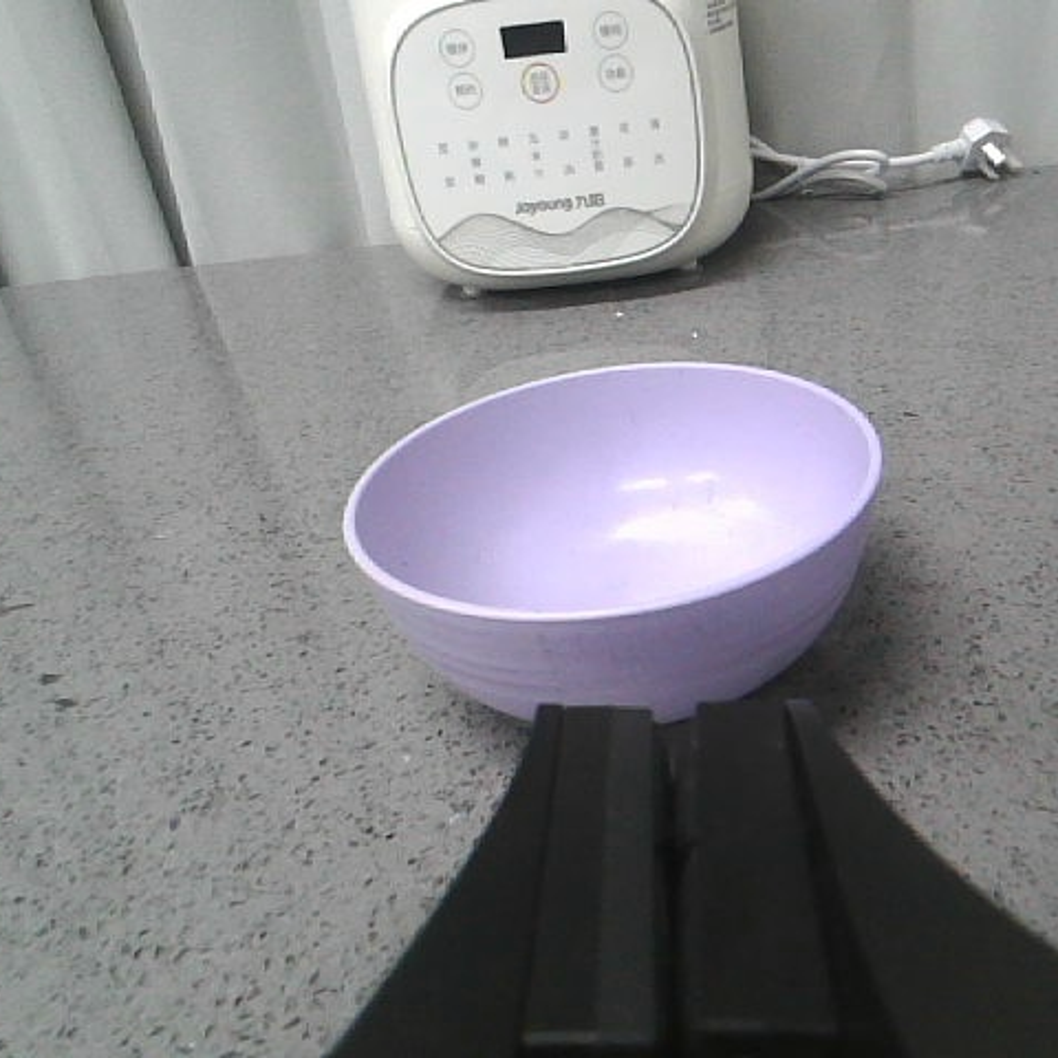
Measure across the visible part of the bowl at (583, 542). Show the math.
Real span ≈ 11.9 cm
Endpoints: (347, 542), (865, 542)
Span in the image = 865 − 347 = 518 px
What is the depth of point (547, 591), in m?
0.31
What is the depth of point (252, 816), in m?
0.26
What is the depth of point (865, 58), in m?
0.71
